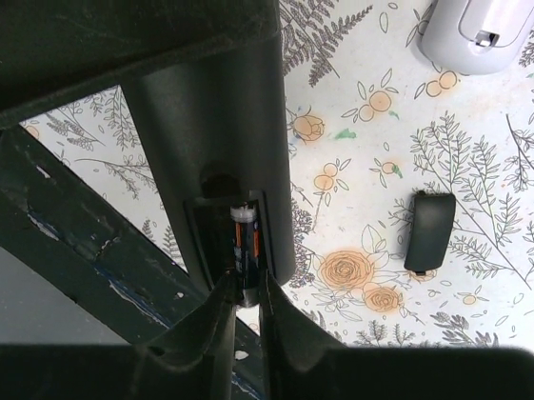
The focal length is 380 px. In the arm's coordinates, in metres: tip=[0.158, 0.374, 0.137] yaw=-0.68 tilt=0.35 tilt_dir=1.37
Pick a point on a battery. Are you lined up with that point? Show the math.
Battery: at (246, 238)
Spot straight below the gripper: (248, 280)
Error right in the image ≈ 0.000 m
Error up in the image ≈ 0.023 m
Image right, in the arm's axes = (cos(yaw), sin(yaw)) = (cos(-0.68), sin(-0.68)) = (0.778, -0.629)
Image up, in the arm's axes = (-sin(yaw), cos(yaw)) = (0.629, 0.778)
Move = error right · image right + error up · image up = 0.000 · (0.778, -0.629) + 0.023 · (0.629, 0.778) = (0.014, 0.018) m
Target = tip + move = (0.158, 0.374) + (0.014, 0.018) = (0.172, 0.392) m
Distance to move = √(0.014² + 0.018²) = 0.023 m
Lined up (within 0.02 m)? 0.023 ≥ 0.02, so no
